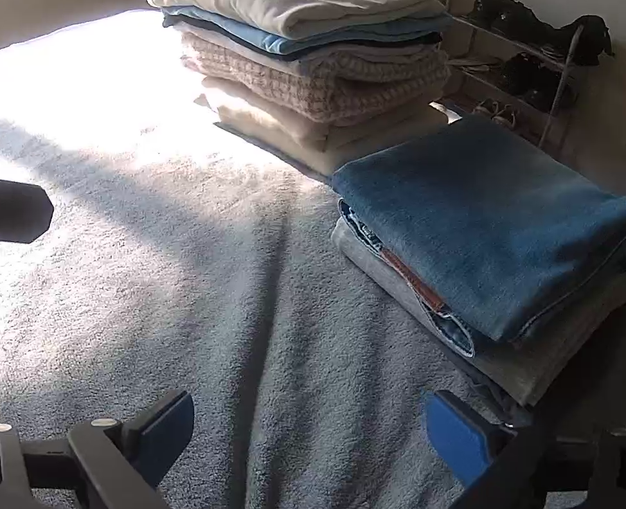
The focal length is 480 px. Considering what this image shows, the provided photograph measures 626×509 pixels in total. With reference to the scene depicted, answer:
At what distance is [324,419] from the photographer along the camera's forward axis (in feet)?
1.019

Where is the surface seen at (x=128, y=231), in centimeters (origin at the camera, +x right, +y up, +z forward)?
(-17.6, 2.4, 43.4)

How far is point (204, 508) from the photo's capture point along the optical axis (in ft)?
0.847

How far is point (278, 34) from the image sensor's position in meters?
0.363

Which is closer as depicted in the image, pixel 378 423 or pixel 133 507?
pixel 133 507

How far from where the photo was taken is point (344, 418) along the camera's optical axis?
307 mm

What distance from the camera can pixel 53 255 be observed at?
0.412 meters

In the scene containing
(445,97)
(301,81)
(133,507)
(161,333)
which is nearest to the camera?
(133,507)

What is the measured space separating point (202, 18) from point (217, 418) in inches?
15.49

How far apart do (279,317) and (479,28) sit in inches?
47.58

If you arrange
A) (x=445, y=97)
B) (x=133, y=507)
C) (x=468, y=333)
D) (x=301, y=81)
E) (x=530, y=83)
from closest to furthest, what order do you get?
1. (x=133, y=507)
2. (x=468, y=333)
3. (x=301, y=81)
4. (x=530, y=83)
5. (x=445, y=97)

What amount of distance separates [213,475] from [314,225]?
250mm

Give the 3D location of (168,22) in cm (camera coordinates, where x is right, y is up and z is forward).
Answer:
(-17.8, 29.3, 53.0)

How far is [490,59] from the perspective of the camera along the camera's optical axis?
53.91 inches

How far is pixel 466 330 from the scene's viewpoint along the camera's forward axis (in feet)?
0.976

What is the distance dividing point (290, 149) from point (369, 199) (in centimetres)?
20.5

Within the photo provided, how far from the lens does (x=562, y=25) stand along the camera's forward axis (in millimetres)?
1196

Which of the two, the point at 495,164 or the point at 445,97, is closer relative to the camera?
the point at 495,164

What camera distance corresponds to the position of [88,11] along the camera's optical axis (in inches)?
57.92

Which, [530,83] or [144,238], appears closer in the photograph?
[144,238]

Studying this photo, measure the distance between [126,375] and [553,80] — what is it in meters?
1.301

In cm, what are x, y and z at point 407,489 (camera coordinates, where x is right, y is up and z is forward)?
(6.1, -14.8, 27.4)

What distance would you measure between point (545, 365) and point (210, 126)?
47.6 centimetres
